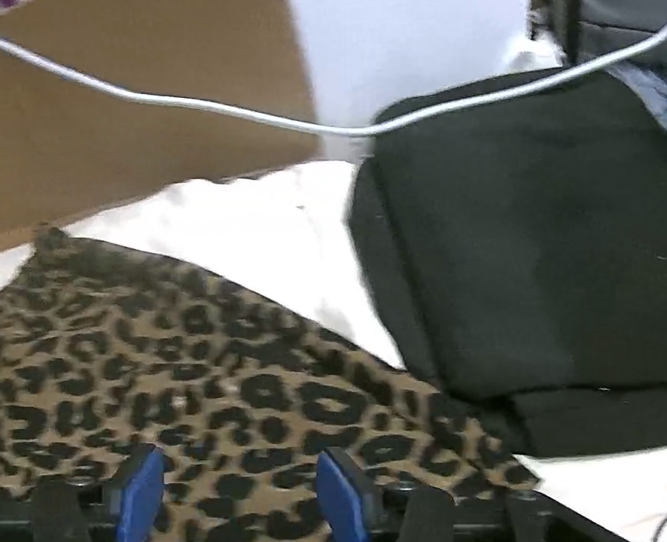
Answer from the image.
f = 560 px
1. Let me know the depth of the spot at pixel 64,495. Reply in plain English.
Estimated at 8 centimeters.
2. how far away is the spot at pixel 120,488 from the camera in this shot
Reply in plain English.
Roughly 9 centimeters from the viewpoint.
3. Which sits in front relative to the camera, the spot at pixel 539,419 or the spot at pixel 40,384? Reply in plain English.
The spot at pixel 539,419, it seems.
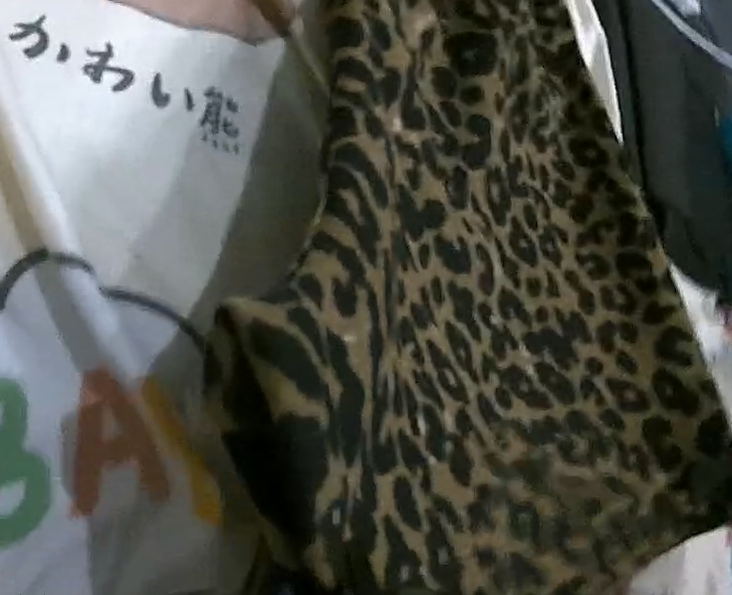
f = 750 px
4. Let me know the depth of the spot at pixel 209,230. Reply in plain English.
Estimated at 26 centimeters.
5. how far away is the spot at pixel 629,73 from the camera in this shot
Reply in plain English.
Roughly 61 centimeters from the viewpoint.
6. Which sits in front relative to the camera, the spot at pixel 480,137 or the spot at pixel 582,152? Reply in plain English.
The spot at pixel 480,137, it seems.
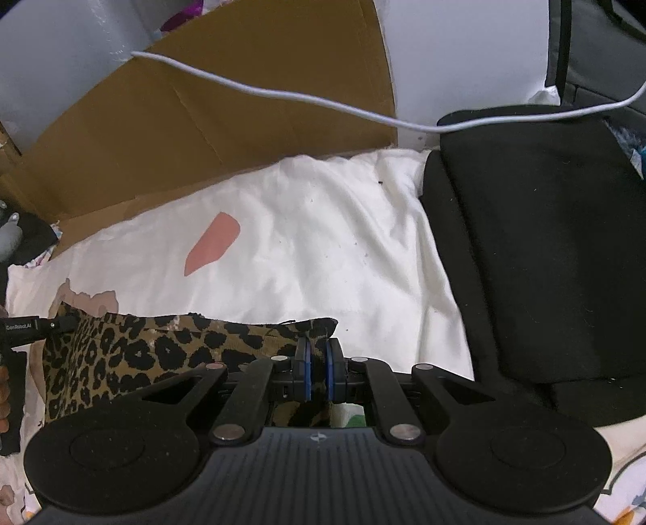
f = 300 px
7. Let me know the depth of the spot at pixel 191,221. Reply in plain English.
Estimated at 33 centimeters.
8. how far away is the spot at pixel 435,427 from the camera in this shot
Reply in plain English.
Roughly 7 centimeters from the viewpoint.
9. Which sits in front relative to the camera, the spot at pixel 472,85 or the spot at pixel 308,25? Reply in plain English.
The spot at pixel 308,25, it seems.
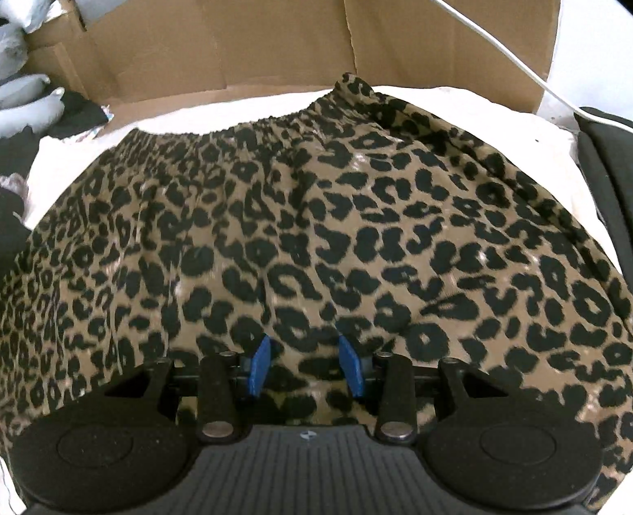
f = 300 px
10. Let me know the depth of the spot at pixel 416,121. Reply in plain English.
Estimated at 23 centimeters.
11. how far away is the spot at pixel 454,226 from the camera in this shot
Reply in plain English.
Roughly 19 centimeters from the viewpoint.
12. Which sits in front relative to the camera, the spot at pixel 384,462 or the spot at pixel 225,280? Reply in plain English.
The spot at pixel 384,462, it seems.
